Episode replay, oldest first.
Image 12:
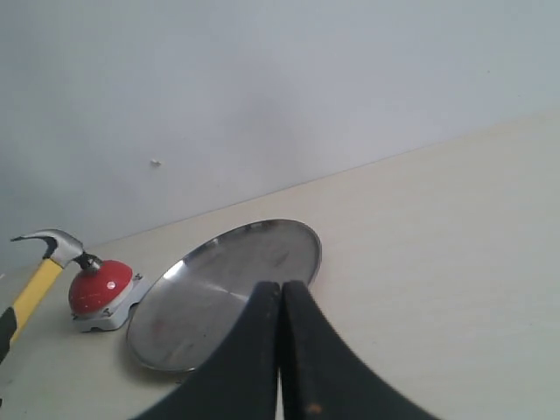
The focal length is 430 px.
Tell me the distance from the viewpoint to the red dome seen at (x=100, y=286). About 58.4cm.
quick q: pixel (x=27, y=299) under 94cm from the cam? Yes.
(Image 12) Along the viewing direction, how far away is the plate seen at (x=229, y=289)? About 54.1cm.
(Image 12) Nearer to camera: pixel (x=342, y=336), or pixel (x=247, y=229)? Pixel (x=342, y=336).
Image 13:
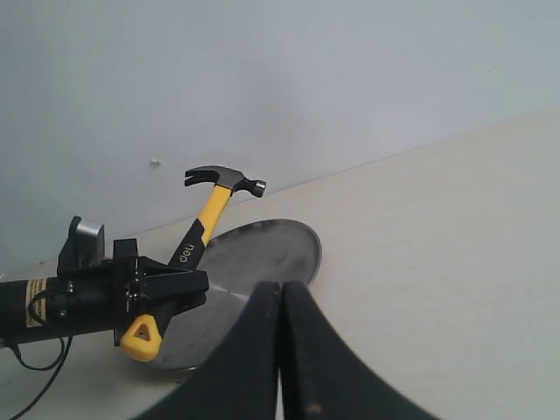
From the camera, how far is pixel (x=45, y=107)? About 73.7cm.
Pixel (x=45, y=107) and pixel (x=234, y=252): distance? About 42.2cm.
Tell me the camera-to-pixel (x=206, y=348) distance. About 46.0cm.
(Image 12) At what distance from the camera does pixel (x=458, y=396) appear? About 30.8cm.
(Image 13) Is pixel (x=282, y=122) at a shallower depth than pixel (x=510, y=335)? No.
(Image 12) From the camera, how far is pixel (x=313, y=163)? About 71.2cm.
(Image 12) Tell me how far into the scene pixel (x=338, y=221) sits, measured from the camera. About 57.8cm.
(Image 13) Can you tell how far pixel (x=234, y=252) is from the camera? About 61.6cm.
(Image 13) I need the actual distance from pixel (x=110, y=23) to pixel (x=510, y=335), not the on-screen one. About 63.4cm.
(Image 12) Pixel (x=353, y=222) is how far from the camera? About 56.2cm.
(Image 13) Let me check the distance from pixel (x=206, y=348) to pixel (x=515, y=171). About 40.6cm.
